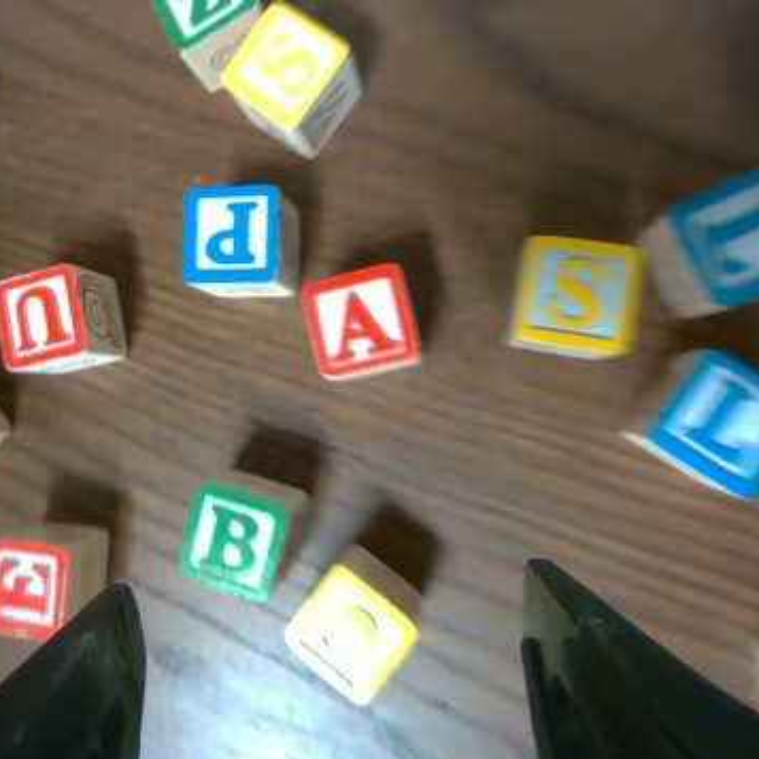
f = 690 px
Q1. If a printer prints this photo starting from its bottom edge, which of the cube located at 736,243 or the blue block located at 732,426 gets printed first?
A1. the blue block

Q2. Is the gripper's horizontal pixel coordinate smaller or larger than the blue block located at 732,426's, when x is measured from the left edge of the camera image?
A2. smaller

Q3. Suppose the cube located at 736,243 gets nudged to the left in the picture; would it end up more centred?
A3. yes

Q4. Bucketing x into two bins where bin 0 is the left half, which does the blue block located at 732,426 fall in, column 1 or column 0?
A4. column 1

